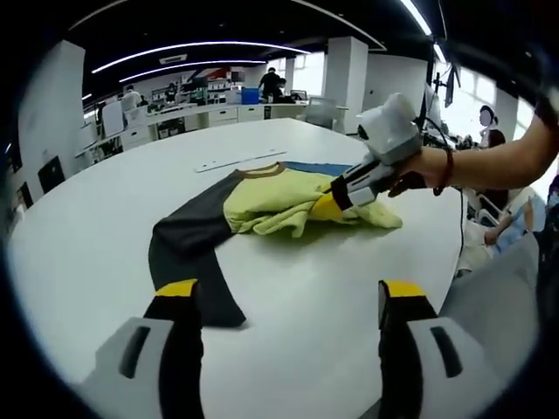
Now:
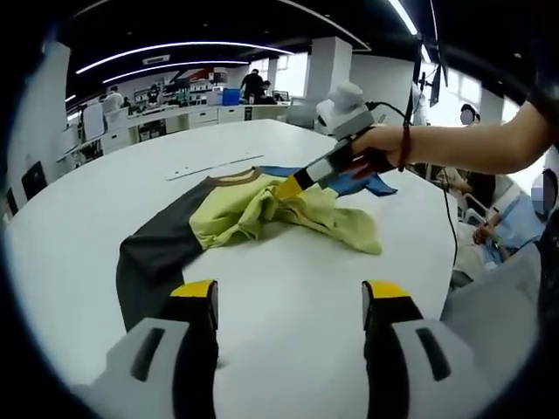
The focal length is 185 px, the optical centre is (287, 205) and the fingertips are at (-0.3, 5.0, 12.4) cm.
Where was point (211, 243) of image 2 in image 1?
[240, 228]
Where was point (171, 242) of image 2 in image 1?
[202, 224]
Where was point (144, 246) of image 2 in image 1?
[176, 228]
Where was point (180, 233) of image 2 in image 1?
[211, 216]
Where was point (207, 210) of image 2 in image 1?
[237, 198]
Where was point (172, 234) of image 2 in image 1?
[204, 217]
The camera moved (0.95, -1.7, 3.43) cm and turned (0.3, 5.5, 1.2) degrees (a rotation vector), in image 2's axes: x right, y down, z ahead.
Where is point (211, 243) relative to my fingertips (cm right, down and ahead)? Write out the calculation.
Same point in image 1: (240, 228)
Lens distortion: too large to triangulate
Depth ≈ 24.0 cm
Right of the camera ≈ -10.7 cm
Down from the camera ≈ 5.5 cm
Offset = (right, down, depth) - fingertips = (-10.7, 5.5, 24.0) - (-0.3, 5.0, 12.4) = (-10.4, 0.5, 11.6) cm
Between the fingers? no
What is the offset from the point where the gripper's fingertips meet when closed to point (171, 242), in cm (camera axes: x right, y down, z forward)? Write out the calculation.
Same point in image 1: (202, 224)
Lens distortion: too large to triangulate
Depth ≈ 22.0 cm
Right of the camera ≈ -16.5 cm
Down from the camera ≈ 5.3 cm
Offset = (right, down, depth) - fingertips = (-16.5, 5.3, 22.0) - (-0.3, 5.0, 12.4) = (-16.2, 0.3, 9.6) cm
Between the fingers? no
